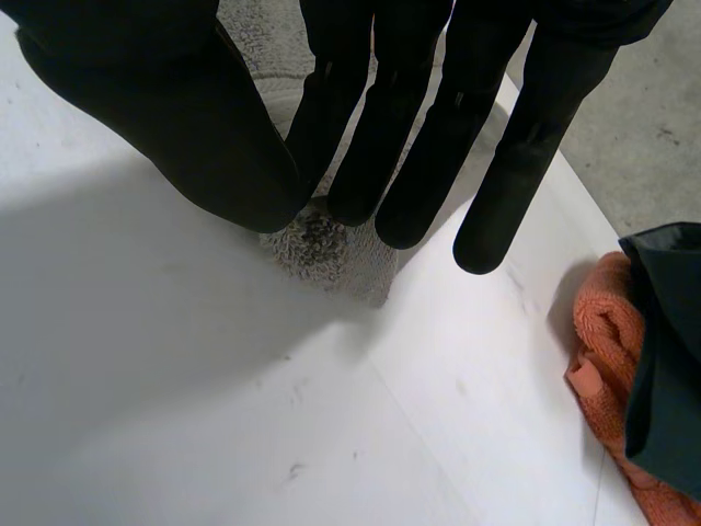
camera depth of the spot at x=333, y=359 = 6.2 inches
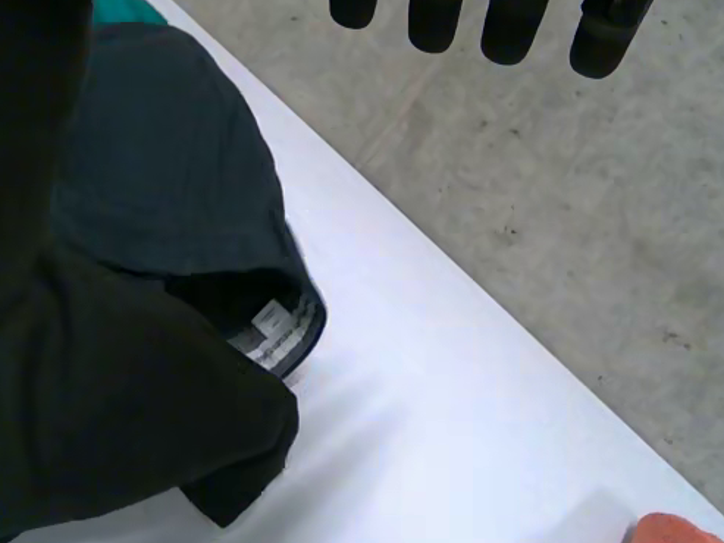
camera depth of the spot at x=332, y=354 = 16.6 inches
